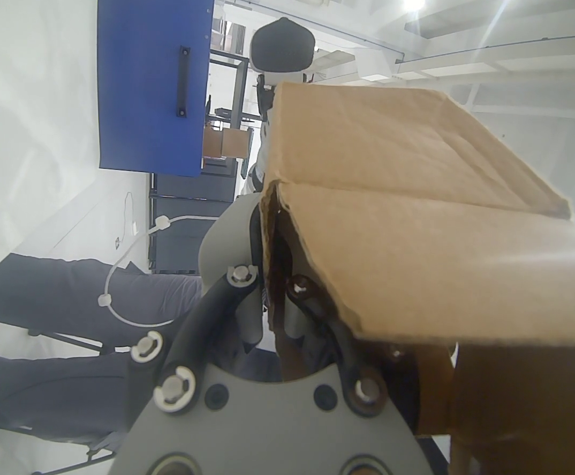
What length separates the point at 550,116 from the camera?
3651 millimetres

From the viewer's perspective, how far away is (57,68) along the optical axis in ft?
0.872

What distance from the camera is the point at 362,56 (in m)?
5.216

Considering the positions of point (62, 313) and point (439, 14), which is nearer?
point (62, 313)

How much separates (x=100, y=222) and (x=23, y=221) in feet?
8.203

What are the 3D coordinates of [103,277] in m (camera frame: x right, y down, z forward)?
(-0.507, 0.113, 0.678)

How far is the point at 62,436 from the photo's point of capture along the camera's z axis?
539mm

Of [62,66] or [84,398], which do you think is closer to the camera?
[62,66]

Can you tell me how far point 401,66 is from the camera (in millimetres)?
5325

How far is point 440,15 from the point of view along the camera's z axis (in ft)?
13.894

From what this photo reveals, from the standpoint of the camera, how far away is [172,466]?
1.93 inches

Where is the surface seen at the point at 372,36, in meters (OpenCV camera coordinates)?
(1.700, -3.984, 4.775)

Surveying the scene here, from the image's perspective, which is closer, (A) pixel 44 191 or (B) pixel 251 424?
(B) pixel 251 424

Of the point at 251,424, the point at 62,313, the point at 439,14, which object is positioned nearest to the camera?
the point at 251,424

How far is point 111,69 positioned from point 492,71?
19.241ft

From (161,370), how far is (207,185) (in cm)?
442.2

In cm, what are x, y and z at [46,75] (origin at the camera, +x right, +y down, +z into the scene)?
(-27.2, -18.1, 24.7)

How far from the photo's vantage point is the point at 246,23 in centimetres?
462.5

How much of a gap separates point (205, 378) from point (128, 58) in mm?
602

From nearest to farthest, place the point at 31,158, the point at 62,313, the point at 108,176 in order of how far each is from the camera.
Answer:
the point at 31,158
the point at 62,313
the point at 108,176

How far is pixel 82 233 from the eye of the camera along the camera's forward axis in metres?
1.892

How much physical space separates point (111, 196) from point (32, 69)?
2813 millimetres

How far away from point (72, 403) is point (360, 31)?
634.3 cm
